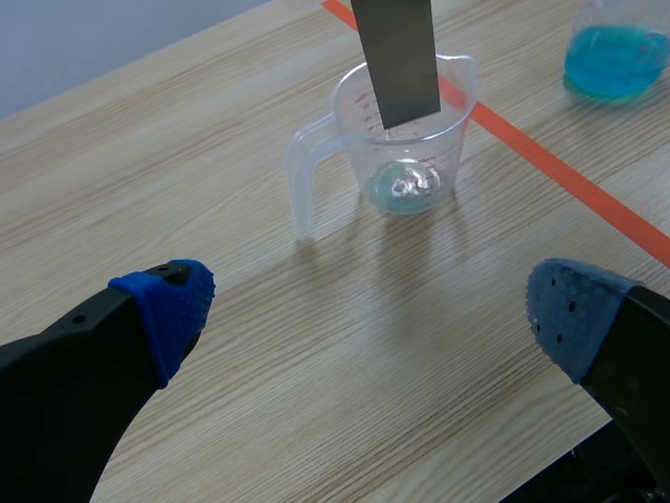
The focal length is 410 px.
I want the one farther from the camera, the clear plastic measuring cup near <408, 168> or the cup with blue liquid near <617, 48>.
The cup with blue liquid.

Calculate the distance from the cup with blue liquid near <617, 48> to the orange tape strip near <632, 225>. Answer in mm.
About 147 mm.

